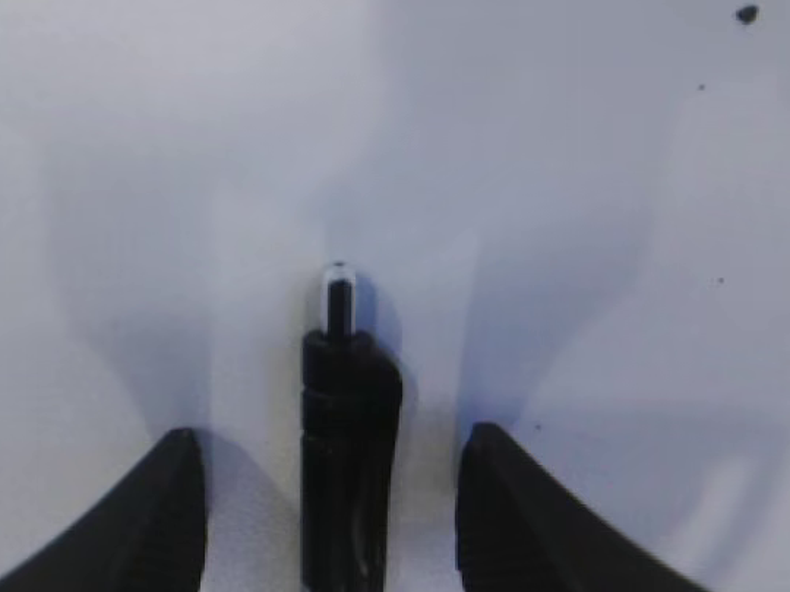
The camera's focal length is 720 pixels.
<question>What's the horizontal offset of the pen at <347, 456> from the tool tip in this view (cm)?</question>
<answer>0.3 cm to the right</answer>
